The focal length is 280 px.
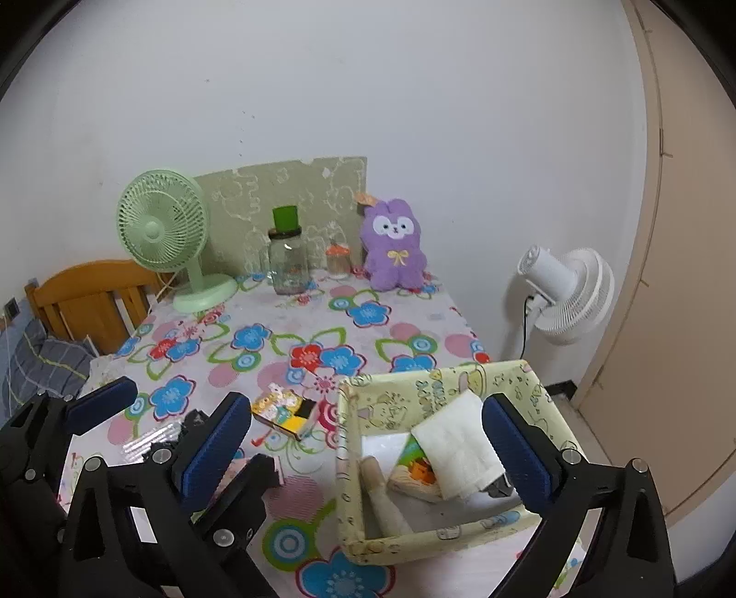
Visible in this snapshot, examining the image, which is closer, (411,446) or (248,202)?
(411,446)

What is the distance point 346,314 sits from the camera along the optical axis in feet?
1.740

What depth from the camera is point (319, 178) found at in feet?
2.005

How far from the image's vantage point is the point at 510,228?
0.712 m

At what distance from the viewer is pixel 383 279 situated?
0.595 m

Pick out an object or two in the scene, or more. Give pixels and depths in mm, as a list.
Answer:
- purple plush (393, 244): 588 mm
- fabric bin (529, 373): 249 mm

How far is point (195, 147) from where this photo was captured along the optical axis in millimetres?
517

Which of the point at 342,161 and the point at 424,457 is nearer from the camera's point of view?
the point at 424,457

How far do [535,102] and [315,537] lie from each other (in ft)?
3.283

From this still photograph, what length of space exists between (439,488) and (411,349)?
245 mm

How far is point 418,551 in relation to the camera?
125 millimetres

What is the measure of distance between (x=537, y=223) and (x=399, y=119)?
0.499 meters

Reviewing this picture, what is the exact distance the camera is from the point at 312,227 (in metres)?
0.673

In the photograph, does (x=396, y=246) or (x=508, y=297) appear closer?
(x=396, y=246)

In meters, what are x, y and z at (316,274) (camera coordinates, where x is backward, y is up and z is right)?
(-0.693, 0.101, -0.122)

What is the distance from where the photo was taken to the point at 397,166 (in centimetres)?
61.1

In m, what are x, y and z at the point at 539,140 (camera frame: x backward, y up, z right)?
(-0.572, 0.492, 0.489)

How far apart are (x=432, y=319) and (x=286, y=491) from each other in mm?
380
